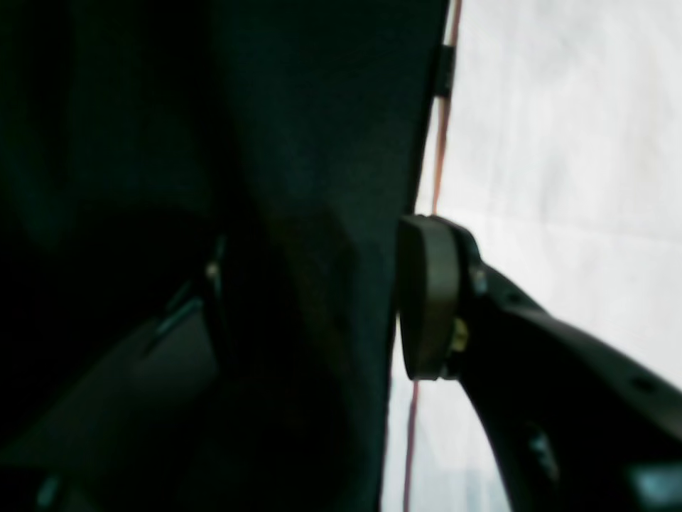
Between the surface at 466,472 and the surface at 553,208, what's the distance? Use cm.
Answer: 9.5 centimetres
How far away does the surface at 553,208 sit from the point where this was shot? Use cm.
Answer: 13.5 centimetres
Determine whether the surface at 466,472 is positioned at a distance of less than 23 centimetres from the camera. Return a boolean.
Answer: True
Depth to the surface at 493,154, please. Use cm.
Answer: 13.8 centimetres
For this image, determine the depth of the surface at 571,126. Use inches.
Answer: 5.4 inches
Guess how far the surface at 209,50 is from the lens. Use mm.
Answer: 136 millimetres
